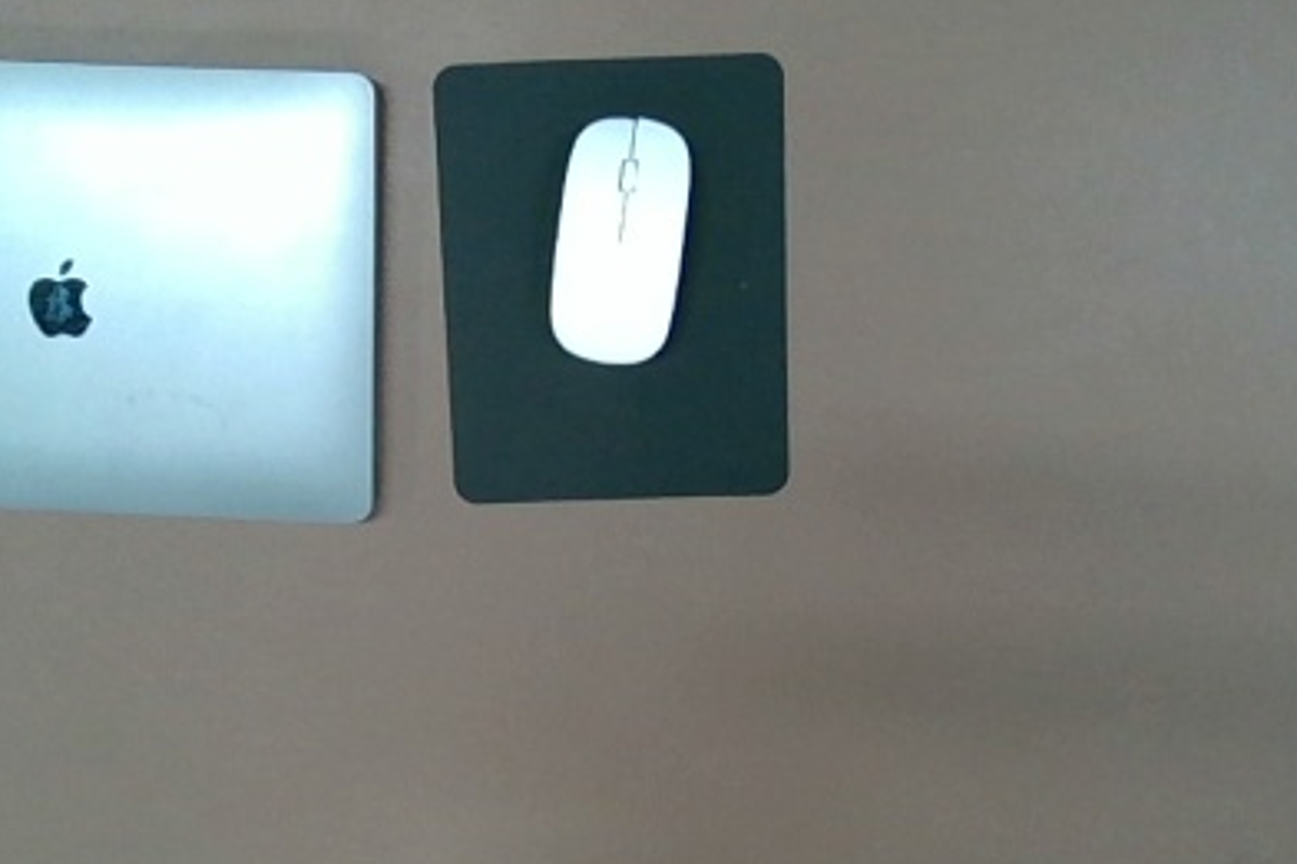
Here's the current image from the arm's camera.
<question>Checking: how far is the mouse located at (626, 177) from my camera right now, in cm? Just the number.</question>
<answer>58.8</answer>
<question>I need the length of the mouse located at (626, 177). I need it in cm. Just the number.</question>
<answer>11.2</answer>
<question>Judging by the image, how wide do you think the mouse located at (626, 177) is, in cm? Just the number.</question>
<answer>6.0</answer>
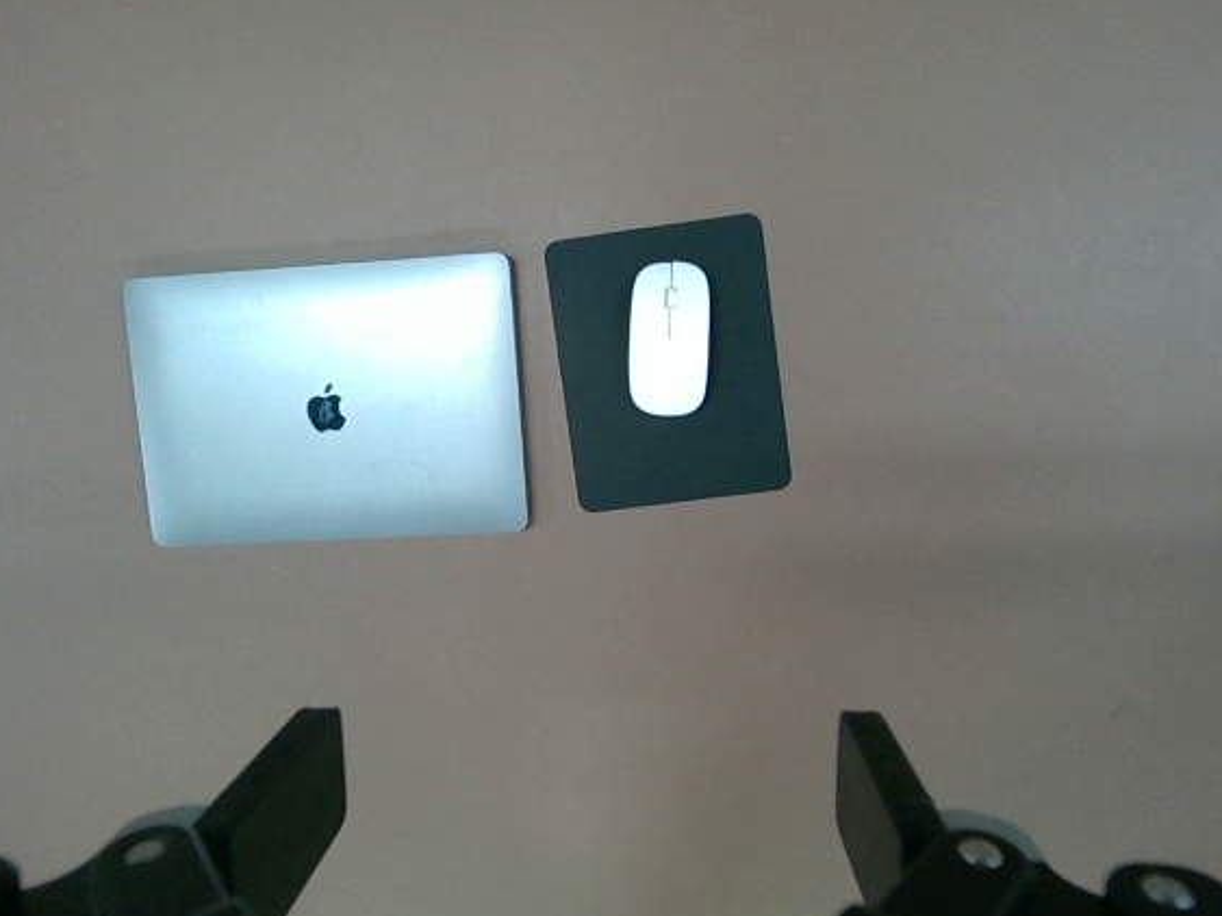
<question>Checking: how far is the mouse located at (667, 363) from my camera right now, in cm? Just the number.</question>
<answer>61.9</answer>
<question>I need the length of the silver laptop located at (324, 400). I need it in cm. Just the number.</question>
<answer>30.2</answer>
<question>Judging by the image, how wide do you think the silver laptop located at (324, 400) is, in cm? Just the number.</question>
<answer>21.1</answer>
